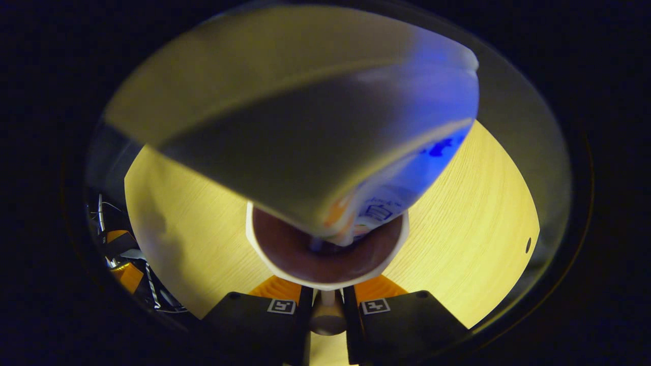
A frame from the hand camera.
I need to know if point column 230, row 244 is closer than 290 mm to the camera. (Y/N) Y.
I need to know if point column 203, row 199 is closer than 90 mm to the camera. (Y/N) N.
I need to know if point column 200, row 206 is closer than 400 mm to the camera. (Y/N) Y.
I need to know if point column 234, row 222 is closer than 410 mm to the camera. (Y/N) Y.
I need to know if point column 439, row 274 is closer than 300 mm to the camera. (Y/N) Y.
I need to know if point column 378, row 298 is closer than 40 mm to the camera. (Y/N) N.
